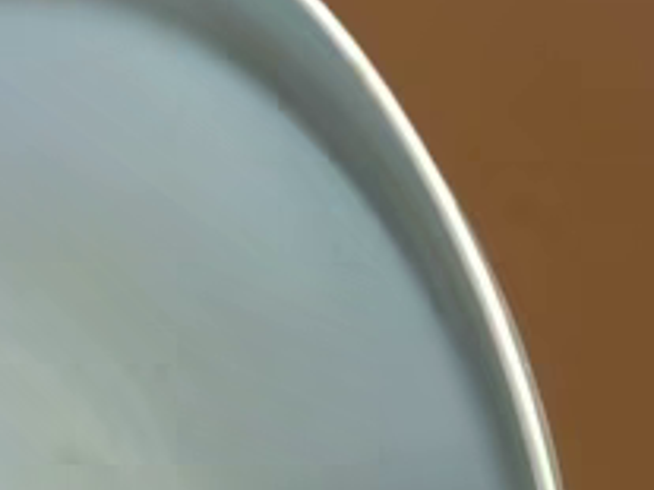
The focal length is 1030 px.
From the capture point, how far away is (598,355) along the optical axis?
451 millimetres

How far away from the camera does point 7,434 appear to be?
0.155m

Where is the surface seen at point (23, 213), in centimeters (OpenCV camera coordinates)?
(-3.9, -0.4, 14.9)

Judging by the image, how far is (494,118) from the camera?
0.445 m

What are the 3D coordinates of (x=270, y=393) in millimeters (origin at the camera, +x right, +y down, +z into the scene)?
(-6, 18, 131)

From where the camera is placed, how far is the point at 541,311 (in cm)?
46.1

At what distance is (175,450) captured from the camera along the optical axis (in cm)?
14.0

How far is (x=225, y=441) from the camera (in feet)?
0.443

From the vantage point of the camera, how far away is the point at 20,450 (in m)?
0.154

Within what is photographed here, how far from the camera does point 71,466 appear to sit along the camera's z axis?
150mm

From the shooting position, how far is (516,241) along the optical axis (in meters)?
0.457
